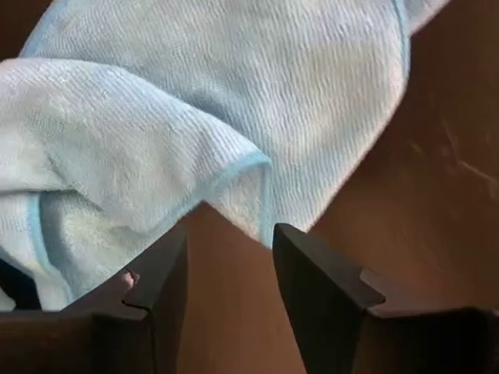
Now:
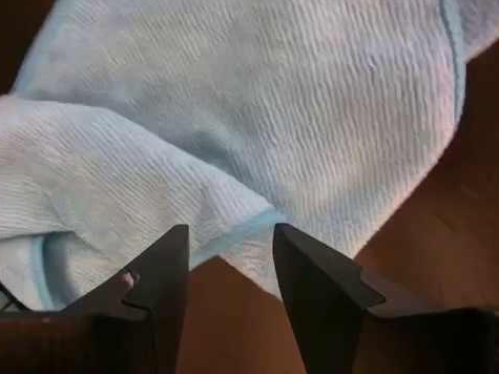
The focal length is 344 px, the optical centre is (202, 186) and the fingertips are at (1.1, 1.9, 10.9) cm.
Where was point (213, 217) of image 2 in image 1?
[211, 155]
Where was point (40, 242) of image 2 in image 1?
[38, 199]
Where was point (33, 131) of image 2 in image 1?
[45, 82]
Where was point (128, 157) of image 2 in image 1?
[136, 103]
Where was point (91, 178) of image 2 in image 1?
[99, 124]
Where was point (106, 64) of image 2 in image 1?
[115, 30]
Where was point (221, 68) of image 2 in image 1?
[217, 36]
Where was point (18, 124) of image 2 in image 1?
[31, 76]
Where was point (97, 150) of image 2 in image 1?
[106, 97]
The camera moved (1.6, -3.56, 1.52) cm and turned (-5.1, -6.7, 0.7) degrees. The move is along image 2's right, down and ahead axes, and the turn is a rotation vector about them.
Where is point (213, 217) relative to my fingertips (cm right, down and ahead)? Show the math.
Match in image 1: (211, 155)
Lens distortion: small
With the camera's turn undone = (211, 155) rotated by (5.1, 6.7, -0.7) degrees = (251, 123)
Parallax in y = 123 - 217 = -94 px
Pixels from centre = 123 - 186 = -63 px
Depth = (focal length * move down - pixels from centre * move ahead) / parallax = (344 * (-3.56) - (-63) * 1.52) / (-94) = (-1224.64 - (-95.76)) / (-94) = -1128.88 / (-94) = 12.0 cm
Right of the camera = (x - centre x) * depth / focal length = (213 - 202) * 12.0 / 344 = 0.4 cm
Down from the camera = (y - centre y) * depth / focal length = (217 - 186) * 12.0 / 344 = 1.1 cm
Offset = (right, down, depth) - fingertips = (0.4, 1.1, 12.0) - (1.1, 1.9, 10.9) = (-0.7, -0.8, 1.1) cm
Would closing now pinch that exact spot? maybe
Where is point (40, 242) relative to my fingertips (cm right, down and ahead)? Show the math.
Match in image 1: (38, 199)
Lens distortion: small
With the camera's turn undone = (38, 199) rotated by (5.1, 6.7, -0.7) degrees = (85, 170)
Parallax in y = 170 - 242 = -72 px
Pixels from centre = 170 - 186 = -16 px
Depth = (focal length * move down - pixels from centre * move ahead) / parallax = (344 * (-3.56) - (-16) * 1.52) / (-72) = (-1224.64 - (-24.32)) / (-72) = -1200.32 / (-72) = 16.7 cm
Right of the camera = (x - centre x) * depth / focal length = (40 - 202) * 16.7 / 344 = -7.9 cm
Down from the camera = (y - centre y) * depth / focal length = (242 - 186) * 16.7 / 344 = 2.7 cm
Offset = (right, down, depth) - fingertips = (-7.9, 2.7, 16.7) - (1.1, 1.9, 10.9) = (-9.0, 0.8, 5.8) cm
Would closing now pinch that exact spot? no
